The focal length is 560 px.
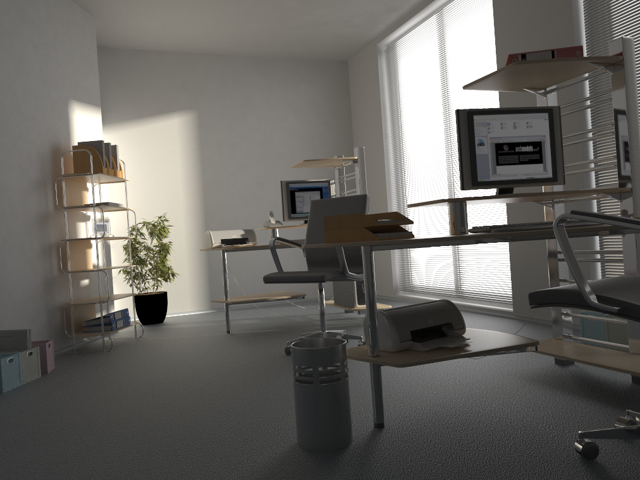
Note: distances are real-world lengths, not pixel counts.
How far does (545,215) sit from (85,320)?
366 centimetres

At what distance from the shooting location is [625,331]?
3.18 metres

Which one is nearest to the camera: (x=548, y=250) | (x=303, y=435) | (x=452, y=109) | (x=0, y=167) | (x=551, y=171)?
(x=303, y=435)

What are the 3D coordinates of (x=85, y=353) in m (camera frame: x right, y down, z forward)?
(-1.80, 0.87, 4.30)

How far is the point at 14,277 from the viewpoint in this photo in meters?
3.89

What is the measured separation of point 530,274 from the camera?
171 inches

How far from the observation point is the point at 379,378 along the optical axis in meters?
2.18

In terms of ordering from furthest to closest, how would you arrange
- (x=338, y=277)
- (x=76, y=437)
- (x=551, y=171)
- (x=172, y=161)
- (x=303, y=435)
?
1. (x=172, y=161)
2. (x=338, y=277)
3. (x=551, y=171)
4. (x=76, y=437)
5. (x=303, y=435)

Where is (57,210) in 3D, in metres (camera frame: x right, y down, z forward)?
(-2.10, -0.23, 4.48)

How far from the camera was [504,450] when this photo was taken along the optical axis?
189cm

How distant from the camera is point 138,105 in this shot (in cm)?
622

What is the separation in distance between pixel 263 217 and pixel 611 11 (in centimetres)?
419

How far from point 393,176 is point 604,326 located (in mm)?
3418

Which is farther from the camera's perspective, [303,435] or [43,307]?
[43,307]

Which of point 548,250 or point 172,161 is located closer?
point 548,250

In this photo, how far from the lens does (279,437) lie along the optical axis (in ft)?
7.08

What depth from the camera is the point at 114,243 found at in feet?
20.0

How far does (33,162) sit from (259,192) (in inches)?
114

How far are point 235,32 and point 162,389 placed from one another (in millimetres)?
4175

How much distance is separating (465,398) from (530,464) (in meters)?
0.74

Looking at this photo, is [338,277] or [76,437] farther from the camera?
[338,277]

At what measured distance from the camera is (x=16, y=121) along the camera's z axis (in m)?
4.03

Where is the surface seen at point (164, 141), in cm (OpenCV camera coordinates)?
(-176, -111, 631)
